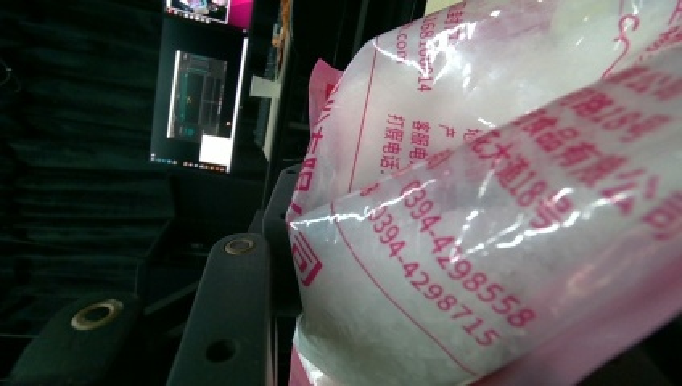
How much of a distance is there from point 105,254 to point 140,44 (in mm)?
1115

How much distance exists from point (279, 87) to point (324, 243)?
121.1 centimetres

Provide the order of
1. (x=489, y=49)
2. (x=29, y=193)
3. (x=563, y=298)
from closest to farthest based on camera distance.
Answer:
(x=563, y=298), (x=489, y=49), (x=29, y=193)

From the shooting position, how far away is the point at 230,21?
1526 millimetres

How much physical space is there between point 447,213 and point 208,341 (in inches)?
1.95

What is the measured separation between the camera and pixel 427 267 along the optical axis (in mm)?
70

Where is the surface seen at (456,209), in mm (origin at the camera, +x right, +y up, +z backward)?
(24, -4, -71)

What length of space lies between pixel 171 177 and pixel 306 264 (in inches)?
74.14

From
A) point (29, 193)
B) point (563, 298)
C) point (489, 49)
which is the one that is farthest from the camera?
point (29, 193)

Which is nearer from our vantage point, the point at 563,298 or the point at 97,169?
the point at 563,298

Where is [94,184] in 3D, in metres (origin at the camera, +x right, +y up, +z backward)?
(-1.270, 0.043, -1.790)

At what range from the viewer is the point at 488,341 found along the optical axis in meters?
0.069

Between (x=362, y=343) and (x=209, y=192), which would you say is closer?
(x=362, y=343)

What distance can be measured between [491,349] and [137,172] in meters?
2.060

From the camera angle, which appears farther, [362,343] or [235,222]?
[235,222]

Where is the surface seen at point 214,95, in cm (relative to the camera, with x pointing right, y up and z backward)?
(-56.2, 43.7, -156.7)

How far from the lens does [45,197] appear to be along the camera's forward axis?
69.16 inches

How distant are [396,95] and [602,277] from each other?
2.97 inches

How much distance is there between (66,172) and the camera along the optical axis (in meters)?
1.754

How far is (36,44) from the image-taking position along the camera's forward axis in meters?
1.610

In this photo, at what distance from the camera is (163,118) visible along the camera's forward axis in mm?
1548

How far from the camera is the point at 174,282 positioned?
1482 mm

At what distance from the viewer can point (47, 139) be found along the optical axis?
1706 millimetres
